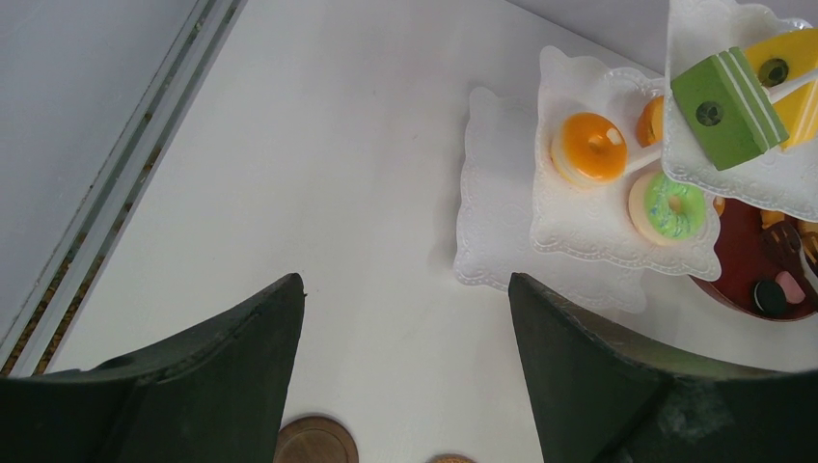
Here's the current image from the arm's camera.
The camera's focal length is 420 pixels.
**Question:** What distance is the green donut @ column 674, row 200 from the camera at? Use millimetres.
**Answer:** 366 mm

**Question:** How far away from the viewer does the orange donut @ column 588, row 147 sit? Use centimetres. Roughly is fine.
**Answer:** 35 cm

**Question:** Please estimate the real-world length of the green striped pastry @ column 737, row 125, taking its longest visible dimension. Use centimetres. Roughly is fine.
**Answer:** 6 cm

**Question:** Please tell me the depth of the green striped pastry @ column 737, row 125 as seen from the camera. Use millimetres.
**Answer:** 238 mm

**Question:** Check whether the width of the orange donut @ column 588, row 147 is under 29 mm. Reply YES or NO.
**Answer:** NO

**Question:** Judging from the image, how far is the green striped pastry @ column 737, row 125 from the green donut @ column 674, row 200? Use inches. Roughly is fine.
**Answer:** 5 in

